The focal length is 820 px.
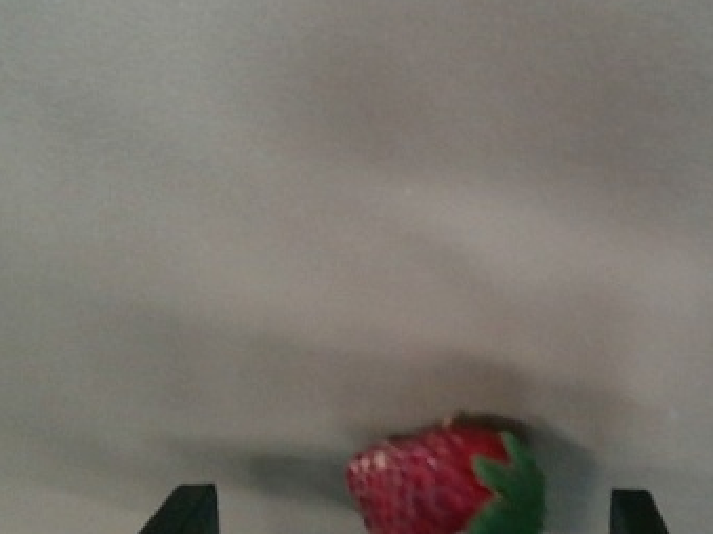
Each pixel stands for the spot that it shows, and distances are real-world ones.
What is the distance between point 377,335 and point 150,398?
4.8 cm

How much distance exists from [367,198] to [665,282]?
54 mm

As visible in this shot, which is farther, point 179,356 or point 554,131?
point 179,356

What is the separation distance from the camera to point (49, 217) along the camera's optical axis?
0.505ft

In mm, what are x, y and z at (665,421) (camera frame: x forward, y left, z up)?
(147, -58, -29)

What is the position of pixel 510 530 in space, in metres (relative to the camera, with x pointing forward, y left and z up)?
(0.137, -0.026, -0.044)

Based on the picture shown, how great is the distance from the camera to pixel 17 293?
16.2 cm

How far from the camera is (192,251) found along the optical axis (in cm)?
15.1

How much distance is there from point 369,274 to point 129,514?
7.7cm

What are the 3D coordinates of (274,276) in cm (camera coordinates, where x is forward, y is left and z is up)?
(15.0, 1.4, -0.2)

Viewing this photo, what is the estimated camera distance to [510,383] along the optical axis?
15.0 centimetres

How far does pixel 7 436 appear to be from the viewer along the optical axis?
0.579 feet

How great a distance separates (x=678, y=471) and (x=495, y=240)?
0.194 ft

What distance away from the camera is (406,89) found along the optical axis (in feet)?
0.43

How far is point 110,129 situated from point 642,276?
9.5 cm

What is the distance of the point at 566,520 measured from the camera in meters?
0.16

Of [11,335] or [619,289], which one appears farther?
[11,335]

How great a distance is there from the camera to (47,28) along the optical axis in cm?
13.9

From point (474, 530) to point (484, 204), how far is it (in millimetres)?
54

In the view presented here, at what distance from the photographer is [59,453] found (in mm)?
176

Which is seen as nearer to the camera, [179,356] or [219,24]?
[219,24]
